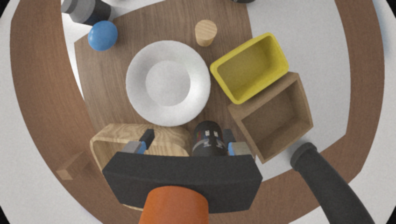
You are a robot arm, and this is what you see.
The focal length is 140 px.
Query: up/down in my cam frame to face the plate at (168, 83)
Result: up
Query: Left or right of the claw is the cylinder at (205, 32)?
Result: right
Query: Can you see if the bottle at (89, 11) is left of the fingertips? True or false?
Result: true
